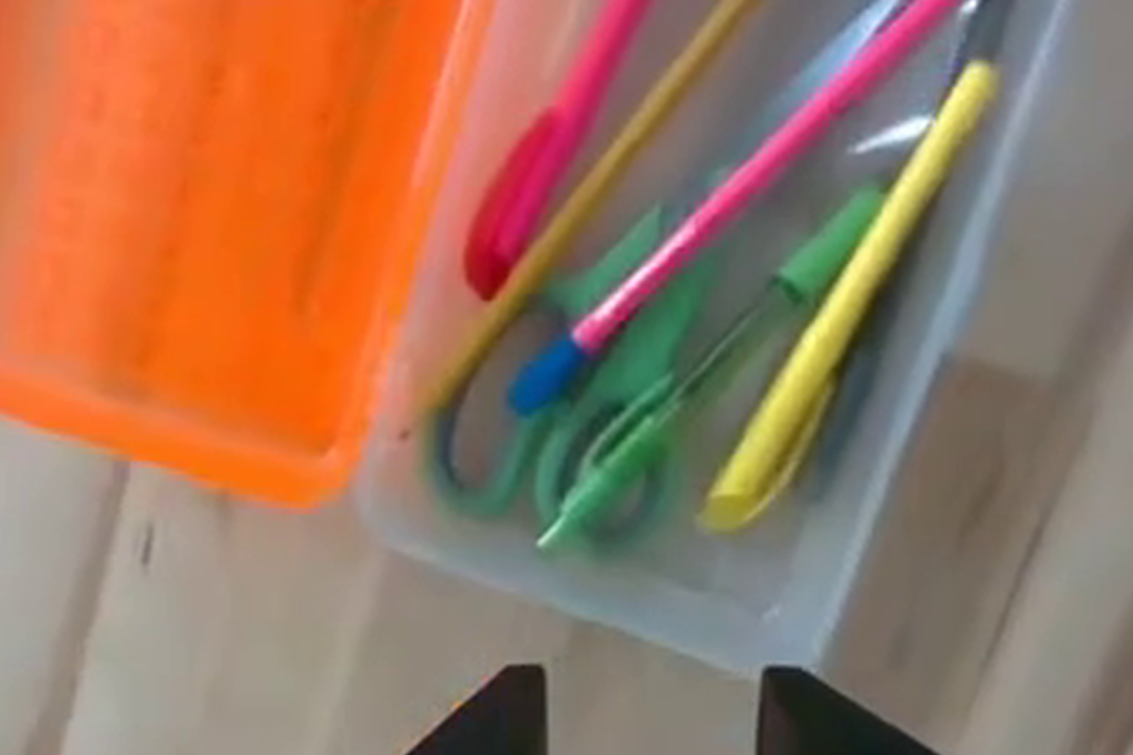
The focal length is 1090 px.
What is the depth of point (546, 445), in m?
0.304
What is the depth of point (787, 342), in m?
0.294
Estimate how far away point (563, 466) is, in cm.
30.4
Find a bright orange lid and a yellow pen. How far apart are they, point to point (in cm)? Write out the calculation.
Bright orange lid: at (195, 95), depth ≈ 30.9 cm
Yellow pen: at (757, 472), depth ≈ 29.3 cm
Offset across the image ≈ 19.2 cm
Depth offset = 30.9 - 29.3 = 1.6 cm
Distance = sqrt(offset across the image^2 + depth offset^2) = sqrt(19.2^2 + 1.6^2) = 19.3 cm
